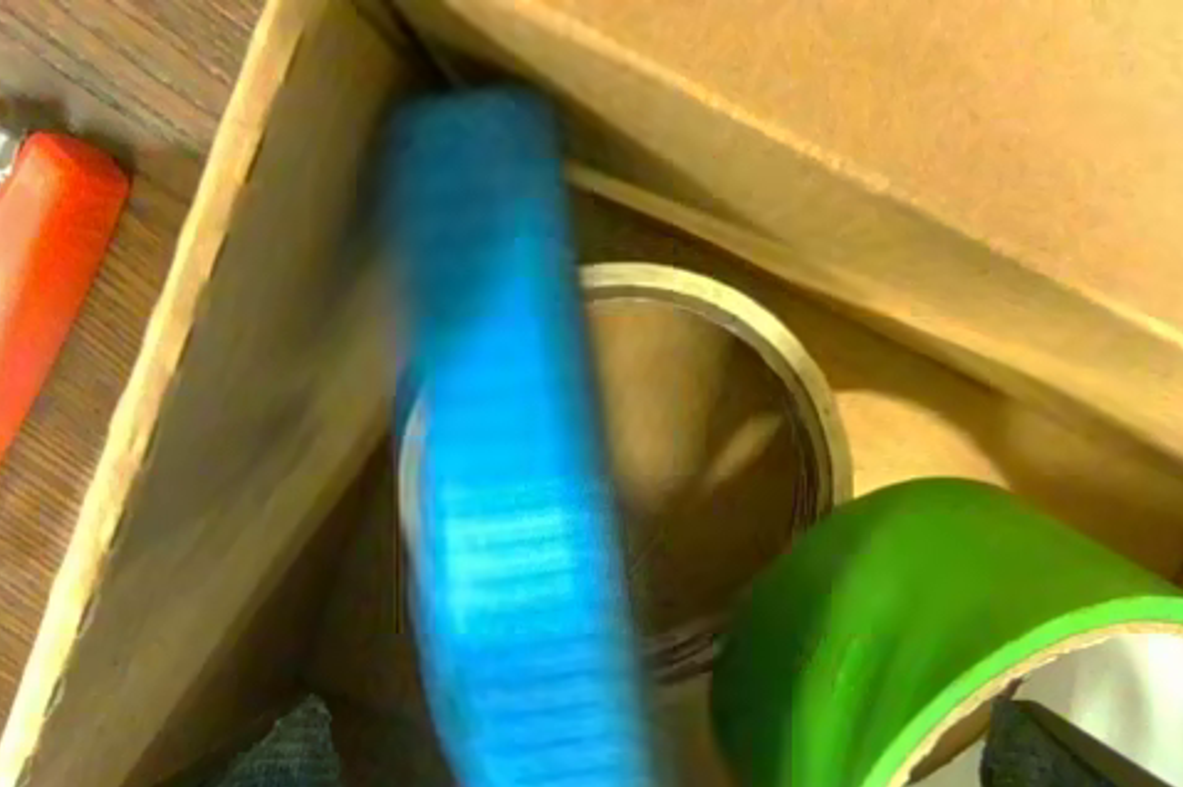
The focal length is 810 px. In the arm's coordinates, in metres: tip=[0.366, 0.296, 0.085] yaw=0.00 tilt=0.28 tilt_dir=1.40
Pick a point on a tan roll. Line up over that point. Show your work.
Tan roll: pixel (711, 446)
Where the gripper would land: (647, 535)
Offset right in the picture ≈ 0.014 m
Offset up in the picture ≈ 0.020 m
Picture right, in the arm's axes = (cos(yaw), sin(yaw)) = (cos(0.00), sin(0.00)) = (1.000, 0.000)
Picture up, in the arm's axes = (-sin(yaw), cos(yaw)) = (0.000, 1.000)
Move = offset right * picture right + offset up * picture up = 0.014 * (1.000, 0.000) + 0.020 * (0.000, 1.000) = (0.014, 0.020) m
New position = tip + move = (0.366, 0.296) + (0.014, 0.020) = (0.380, 0.316) m
Length of the move = sqrt(0.014^2 + 0.020^2) = 0.024 m
Already lined up (within 0.02 m)? 0.024 >= 0.02, so no
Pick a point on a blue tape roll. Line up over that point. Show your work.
Blue tape roll: pixel (513, 496)
Where the gripper would land: (647, 535)
Offset right in the picture ≈ -0.018 m
Offset up in the picture ≈ 0.027 m
Picture right, in the arm's axes = (cos(yaw), sin(yaw)) = (cos(0.00), sin(0.00)) = (1.000, 0.000)
Picture up, in the arm's axes = (-sin(yaw), cos(yaw)) = (0.000, 1.000)
Move = offset right * picture right + offset up * picture up = -0.018 * (1.000, 0.000) + 0.027 * (0.000, 1.000) = (-0.018, 0.027) m
New position = tip + move = (0.366, 0.296) + (-0.018, 0.027) = (0.348, 0.323) m
Length of the move = sqrt((-0.018)^2 + 0.027^2) = 0.032 m
Already lined up (within 0.02 m)? 0.032 >= 0.02, so no
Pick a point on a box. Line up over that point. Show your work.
Box: pixel (204, 496)
Where the gripper would land: (647, 535)
Offset right in the picture ≈ -0.056 m
Offset up in the picture ≈ 0.027 m
Picture right, in the arm's axes = (cos(yaw), sin(yaw)) = (cos(0.00), sin(0.00)) = (1.000, 0.000)
Picture up, in the arm's axes = (-sin(yaw), cos(yaw)) = (0.000, 1.000)
Move = offset right * picture right + offset up * picture up = -0.056 * (1.000, 0.000) + 0.027 * (0.000, 1.000) = (-0.056, 0.027) m
New position = tip + move = (0.366, 0.296) + (-0.056, 0.027) = (0.310, 0.323) m
Length of the move = sqrt((-0.056)^2 + 0.027^2) = 0.062 m
Already lined up (within 0.02 m)? 0.062 >= 0.02, so no
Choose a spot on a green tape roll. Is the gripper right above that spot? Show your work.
Green tape roll: pixel (946, 644)
Where the gripper would land: (647, 535)
Offset right in the picture ≈ 0.044 m
Offset up in the picture ≈ 0.001 m
Picture right, in the arm's axes = (cos(yaw), sin(yaw)) = (cos(0.00), sin(0.00)) = (1.000, 0.000)
Picture up, in the arm's axes = (-sin(yaw), cos(yaw)) = (0.000, 1.000)
Move = offset right * picture right + offset up * picture up = 0.044 * (1.000, 0.000) + 0.001 * (0.000, 1.000) = (0.044, 0.001) m
New position = tip + move = (0.366, 0.296) + (0.044, 0.001) = (0.410, 0.297) m
Length of the move = sqrt(0.044^2 + 0.001^2) = 0.044 m
Lined up (within 0.02 m)? 0.044 >= 0.02, so no
